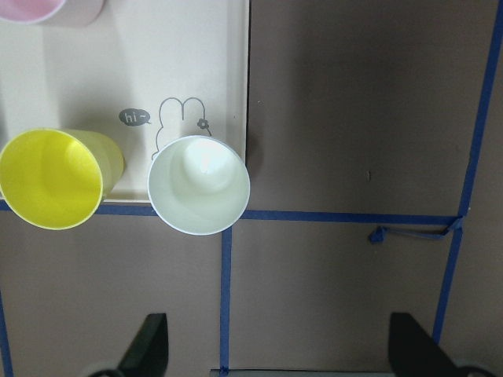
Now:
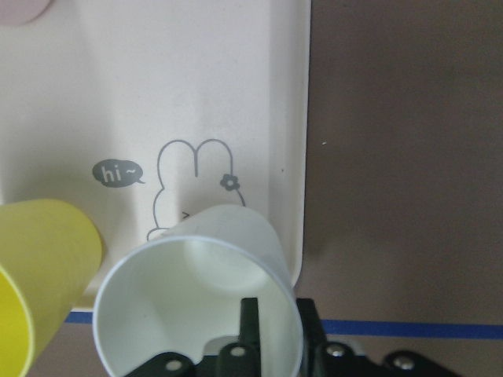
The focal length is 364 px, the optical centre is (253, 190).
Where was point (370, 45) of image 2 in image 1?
[284, 44]
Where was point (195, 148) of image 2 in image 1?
[182, 102]
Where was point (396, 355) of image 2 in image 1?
on the gripper
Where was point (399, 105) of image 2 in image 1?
[301, 80]
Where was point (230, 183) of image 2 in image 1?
[203, 124]
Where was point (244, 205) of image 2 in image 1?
[211, 136]
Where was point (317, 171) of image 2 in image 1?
[255, 118]
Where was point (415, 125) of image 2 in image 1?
[310, 92]
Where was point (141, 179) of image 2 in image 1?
[148, 121]
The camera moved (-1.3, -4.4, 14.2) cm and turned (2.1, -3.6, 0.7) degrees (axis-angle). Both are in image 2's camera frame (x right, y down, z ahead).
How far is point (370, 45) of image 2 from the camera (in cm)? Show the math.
In image 1: (284, 44)
Lens distortion: small
With the camera's turn undone = (284, 44) rotated by (-2.1, 3.6, -0.7) degrees = (305, 58)
Shift in x = 305 - 370 = -65 px
Pixels from centre = 305 - 253 = 52 px
Depth = (focal length × move right - pixels from centre × move ahead) / shift = (364 × (-1.3) - 52 × 14.2) / (-65) = (-473.2 - 738.4) / (-65) = -1211.6 / (-65) = 18.6 cm
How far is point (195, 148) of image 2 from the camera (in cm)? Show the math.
In image 1: (182, 102)
Lens distortion: small
With the camera's turn undone = (182, 102) rotated by (-2.1, 3.6, -0.7) degrees = (205, 118)
Shift in y = 118 - 148 = -30 px
Pixels from centre = 118 - 190 = -72 px
Depth = (focal length × move down - pixels from centre × move ahead) / shift = (364 × (-4.4) - (-72) × 14.2) / (-30) = (-1601.6 - (-1022.4)) / (-30) = -579.2 / (-30) = 19.3 cm
